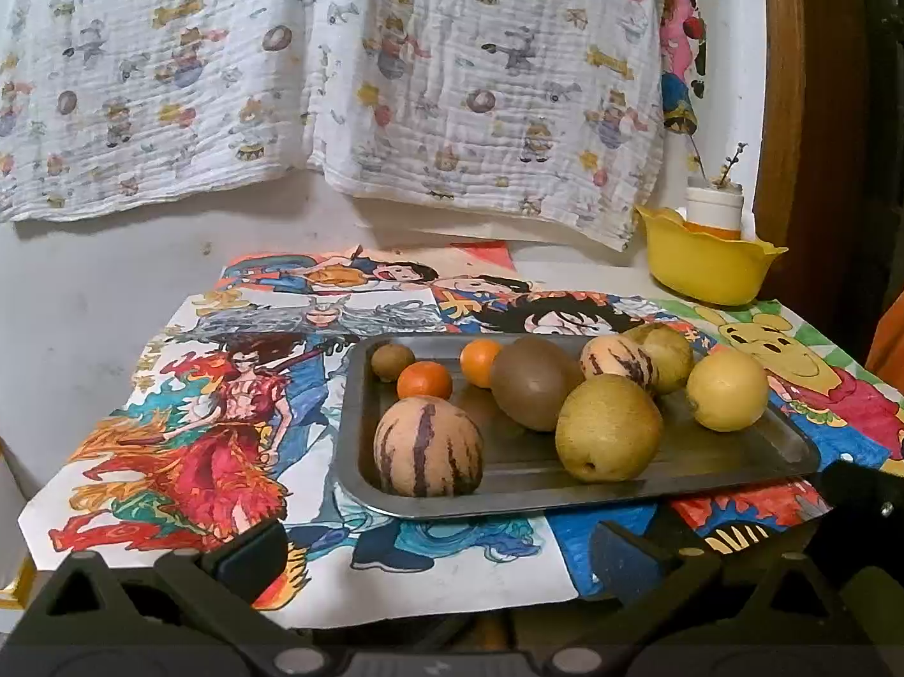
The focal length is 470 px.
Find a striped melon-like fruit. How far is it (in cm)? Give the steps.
Position in the image: (428, 447)
Edge pixels: (373, 446), (482, 446)
Size in pixels = 482 - 373 = 109 px
Physical size ~ 4.9 cm
Distance = focal length * physical size / size in pixels = 470 * 4.9 / 109 = 21.1 cm
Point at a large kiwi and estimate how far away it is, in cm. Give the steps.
Position in the image: (532, 383)
Edge pixels: (511, 419), (553, 342)
Size in pixels = sqrt((553 - 511)**2 + (419 - 342)**2) = 88 px
Physical size ~ 5.3 cm
Distance = focal length * physical size / size in pixels = 470 * 5.3 / 88 = 28.3 cm
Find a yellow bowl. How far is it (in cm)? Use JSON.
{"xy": [704, 270], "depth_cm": 50.3}
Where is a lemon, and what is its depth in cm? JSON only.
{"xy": [726, 389], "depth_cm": 26.1}
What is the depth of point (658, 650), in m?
0.057
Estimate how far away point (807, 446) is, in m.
0.243
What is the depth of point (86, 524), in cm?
16.3
